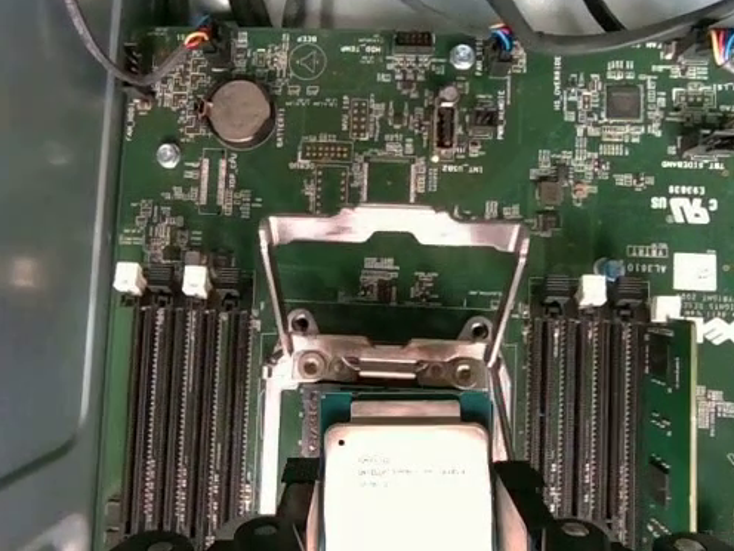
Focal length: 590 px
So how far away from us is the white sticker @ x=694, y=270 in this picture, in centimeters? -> 18.1 cm
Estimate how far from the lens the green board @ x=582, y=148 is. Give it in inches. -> 7.3 in
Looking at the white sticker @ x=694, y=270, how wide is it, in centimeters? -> 1.3 cm
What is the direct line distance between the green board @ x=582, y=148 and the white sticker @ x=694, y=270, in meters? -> 0.051 m
